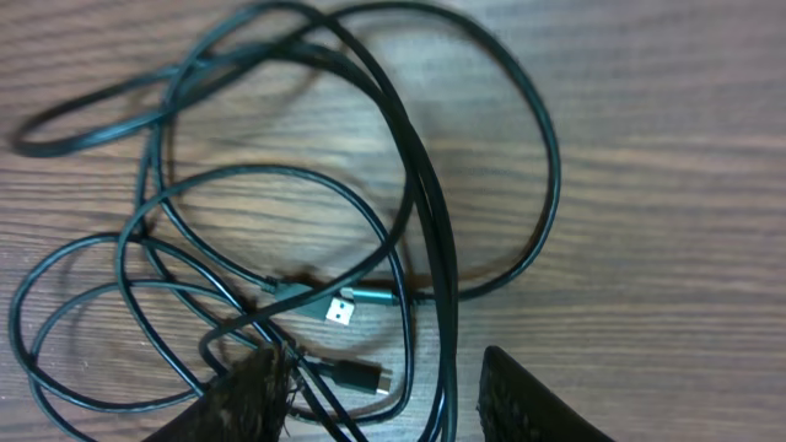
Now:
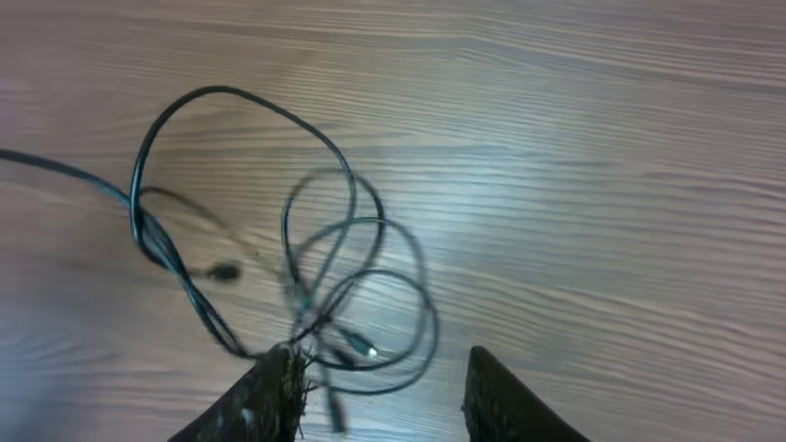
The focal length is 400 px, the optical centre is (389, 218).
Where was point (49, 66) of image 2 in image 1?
out of view
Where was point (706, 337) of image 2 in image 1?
out of view
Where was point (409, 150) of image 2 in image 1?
out of view
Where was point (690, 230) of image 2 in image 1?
out of view
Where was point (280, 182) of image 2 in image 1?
[20, 31]
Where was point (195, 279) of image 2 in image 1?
out of view
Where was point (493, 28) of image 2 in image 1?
out of view
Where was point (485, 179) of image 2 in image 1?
out of view
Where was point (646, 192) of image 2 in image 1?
out of view
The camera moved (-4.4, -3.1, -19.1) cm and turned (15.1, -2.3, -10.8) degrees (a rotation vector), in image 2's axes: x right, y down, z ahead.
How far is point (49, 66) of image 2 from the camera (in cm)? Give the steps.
In image 1: out of view, so can't triangulate
Estimated depth ≈ 46.4 cm
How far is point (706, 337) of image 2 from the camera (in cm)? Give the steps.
In image 1: out of view, so can't triangulate
Estimated depth ≈ 34.3 cm
